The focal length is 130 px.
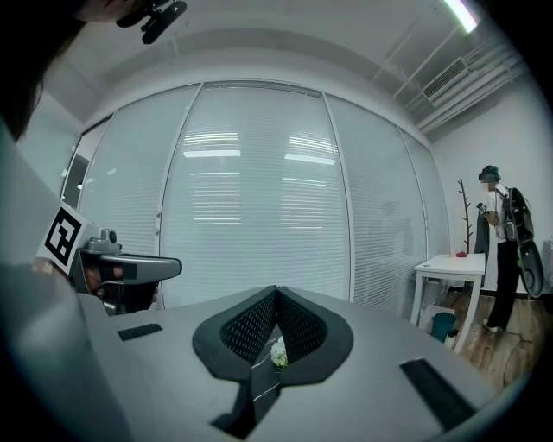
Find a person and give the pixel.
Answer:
[500,251]

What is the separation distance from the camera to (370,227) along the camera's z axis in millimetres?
763

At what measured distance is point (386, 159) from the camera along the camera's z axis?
0.880m

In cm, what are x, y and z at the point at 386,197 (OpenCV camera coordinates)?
(83.9, -18.0, 82.1)

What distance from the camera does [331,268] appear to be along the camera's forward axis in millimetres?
707

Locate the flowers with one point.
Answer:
(277, 352)

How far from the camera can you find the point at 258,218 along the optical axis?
2.202 feet

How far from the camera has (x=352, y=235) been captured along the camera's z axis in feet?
2.370

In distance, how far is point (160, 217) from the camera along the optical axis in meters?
0.535

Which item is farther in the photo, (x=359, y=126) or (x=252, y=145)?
(x=359, y=126)

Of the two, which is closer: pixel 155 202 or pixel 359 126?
pixel 155 202

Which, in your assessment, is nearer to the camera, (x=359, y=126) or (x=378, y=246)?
(x=378, y=246)

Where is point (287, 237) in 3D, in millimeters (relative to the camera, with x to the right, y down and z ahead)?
(54, 91, 687)

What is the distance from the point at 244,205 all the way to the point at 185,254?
1.296 ft

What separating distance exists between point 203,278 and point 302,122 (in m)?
1.155

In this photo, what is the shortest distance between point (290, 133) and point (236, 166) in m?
0.428

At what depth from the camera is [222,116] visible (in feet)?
2.269

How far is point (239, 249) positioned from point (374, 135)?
4.715 ft

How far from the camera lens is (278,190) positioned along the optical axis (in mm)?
708
